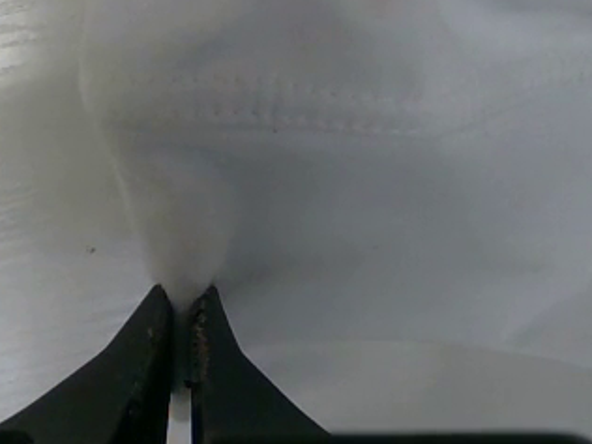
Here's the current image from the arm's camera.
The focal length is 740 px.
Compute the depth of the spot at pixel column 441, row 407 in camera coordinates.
Estimated at 21.7 centimetres.
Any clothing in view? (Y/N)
Y
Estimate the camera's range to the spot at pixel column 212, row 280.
Estimated at 17.4 centimetres.
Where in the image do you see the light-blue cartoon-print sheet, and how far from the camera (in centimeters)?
I can't spot any light-blue cartoon-print sheet.
